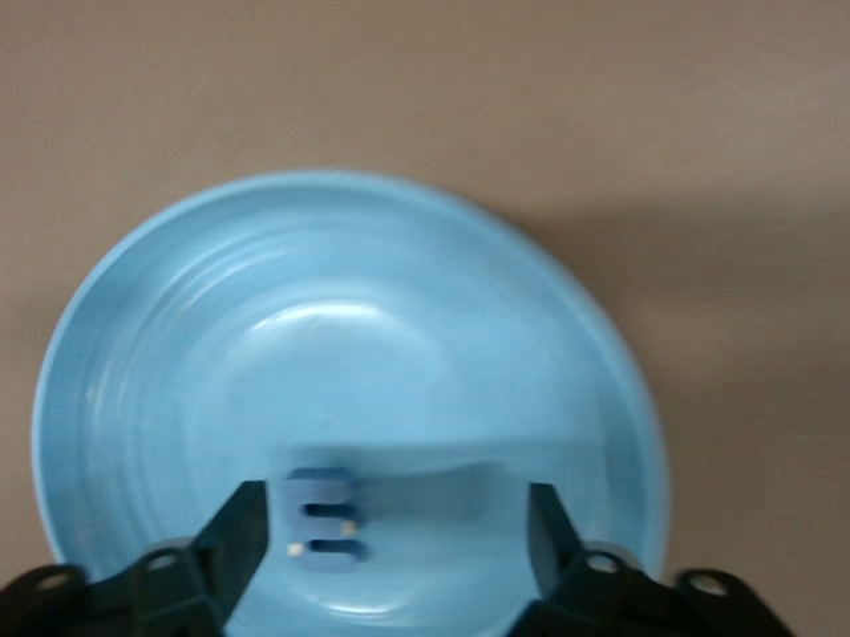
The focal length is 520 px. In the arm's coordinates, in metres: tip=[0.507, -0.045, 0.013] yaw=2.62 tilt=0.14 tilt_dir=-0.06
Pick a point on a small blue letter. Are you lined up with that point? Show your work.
Small blue letter: at (322, 519)
Going straight down, the gripper lands at: (404, 498)
Error right in the picture ≈ -0.028 m
Error up in the picture ≈ -0.006 m
Picture right, in the arm's axes = (cos(yaw), sin(yaw)) = (cos(2.62), sin(2.62)) = (-0.867, 0.498)
Picture up, in the arm's axes = (-sin(yaw), cos(yaw)) = (-0.498, -0.867)
Move = error right * picture right + error up * picture up = -0.028 * (-0.867, 0.498) + (-0.006) * (-0.498, -0.867) = (0.027, -0.009) m
New position = tip + move = (0.507, -0.045) + (0.027, -0.009) = (0.534, -0.054) m
Distance to move = sqrt(0.027^2 + (-0.009)^2) = 0.028 m
Lined up (within 0.02 m)? 0.028 >= 0.02, so no
